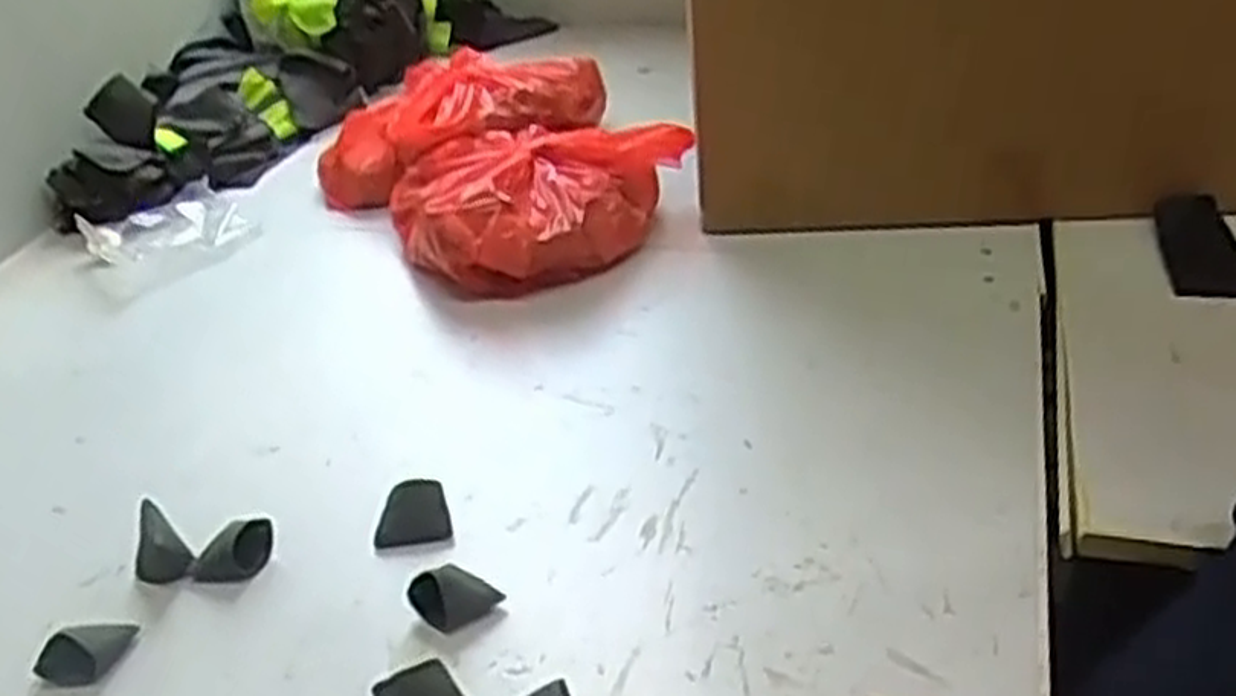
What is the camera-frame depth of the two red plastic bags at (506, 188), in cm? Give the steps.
Opposite edges: (324, 150), (690, 148)
Actual span across the view ≈ 31.7 cm
Span in the image = √((690 − 324)² + (150 − 148)²) = 366 px
Focal length ≈ 1170 px
Depth = focal length × actual span / span in the image = 1170 × 31.7 / 366 = 101.3 cm
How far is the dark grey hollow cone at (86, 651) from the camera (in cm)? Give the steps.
Opposite edges: (32, 670), (139, 627)
Actual span across the view ≈ 6.0 cm
Span in the image = √((139 − 32)² + (670 − 627)²) = 115 px
Depth = focal length × actual span / span in the image = 1170 × 6.0 / 115 = 61.0 cm
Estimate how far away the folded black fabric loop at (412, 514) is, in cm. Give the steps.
Opposite edges: (374, 531), (452, 531)
Actual span across the view ≈ 4.5 cm
Span in the image = 452 − 374 = 78 px
Depth = focal length × actual span / span in the image = 1170 × 4.5 / 78 = 67.5 cm
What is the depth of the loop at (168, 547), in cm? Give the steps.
Opposite edges: (148, 498), (148, 583)
Actual span across the view ≈ 4.8 cm
Span in the image = 583 − 498 = 85 px
Depth = focal length × actual span / span in the image = 1170 × 4.8 / 85 = 66.1 cm
